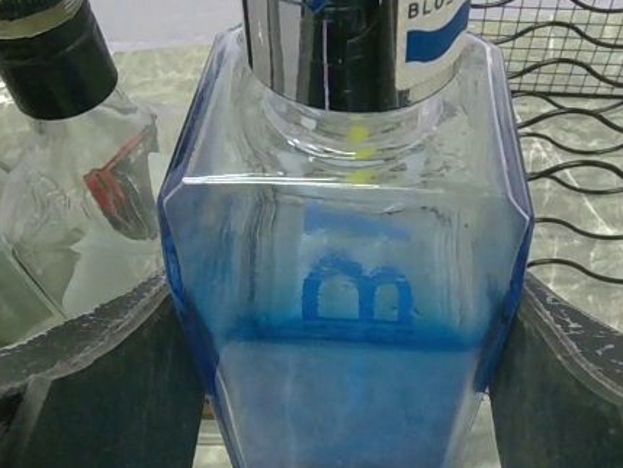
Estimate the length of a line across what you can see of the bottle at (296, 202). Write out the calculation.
Actual size: about 5.6 cm
Edge pixels: (160, 202), (529, 202)
Apparent size = 529 - 160 = 369 px
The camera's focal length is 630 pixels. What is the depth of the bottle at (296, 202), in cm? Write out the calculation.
Depth = focal length * actual size / apparent size = 630 * 5.6 / 369 = 9.6 cm
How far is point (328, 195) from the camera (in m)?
0.093
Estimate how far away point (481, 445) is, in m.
0.343
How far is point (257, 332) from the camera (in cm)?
10.4
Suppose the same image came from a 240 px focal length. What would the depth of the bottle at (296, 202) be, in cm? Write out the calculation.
Depth = focal length * actual size / apparent size = 240 * 5.6 / 369 = 3.6 cm
